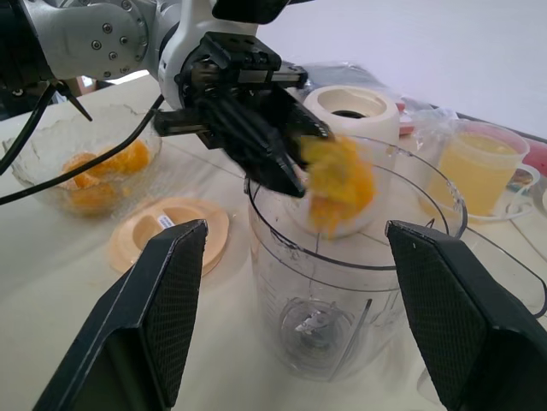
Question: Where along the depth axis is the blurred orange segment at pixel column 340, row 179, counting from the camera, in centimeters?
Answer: 15.7 cm

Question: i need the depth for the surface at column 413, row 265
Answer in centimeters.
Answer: 8.5 cm

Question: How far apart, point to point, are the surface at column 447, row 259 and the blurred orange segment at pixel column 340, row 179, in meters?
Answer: 0.090 m

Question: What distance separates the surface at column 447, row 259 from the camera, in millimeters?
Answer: 70 mm

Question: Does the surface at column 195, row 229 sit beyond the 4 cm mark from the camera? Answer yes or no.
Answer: Yes

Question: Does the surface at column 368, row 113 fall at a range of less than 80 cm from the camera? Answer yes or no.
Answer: Yes

